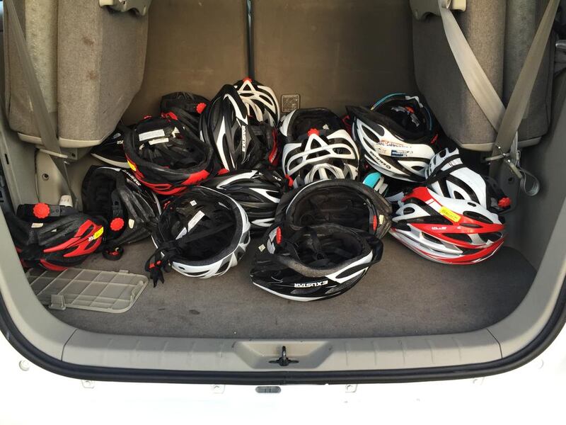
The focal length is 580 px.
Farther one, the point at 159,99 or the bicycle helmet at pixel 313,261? the point at 159,99
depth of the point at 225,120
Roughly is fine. approximately 5 feet
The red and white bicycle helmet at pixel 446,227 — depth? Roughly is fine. approximately 4 feet
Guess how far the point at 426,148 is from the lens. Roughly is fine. approximately 5 feet
